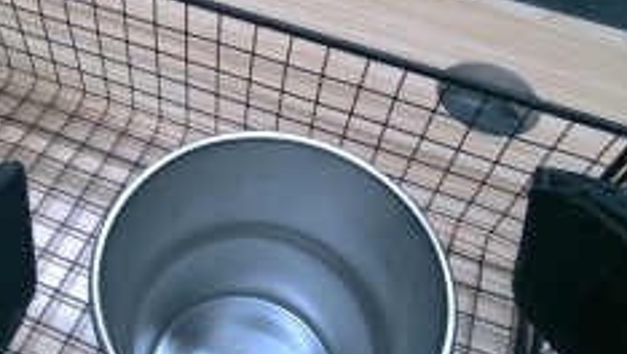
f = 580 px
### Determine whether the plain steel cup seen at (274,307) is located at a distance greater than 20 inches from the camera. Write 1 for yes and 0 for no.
0

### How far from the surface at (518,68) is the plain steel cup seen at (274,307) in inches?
About 7.5 inches.

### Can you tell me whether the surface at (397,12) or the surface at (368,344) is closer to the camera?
The surface at (368,344).

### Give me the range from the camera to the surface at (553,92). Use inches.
About 12.1 inches.

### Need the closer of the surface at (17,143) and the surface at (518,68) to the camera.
The surface at (17,143).

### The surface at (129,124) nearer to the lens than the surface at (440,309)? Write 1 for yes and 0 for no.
0

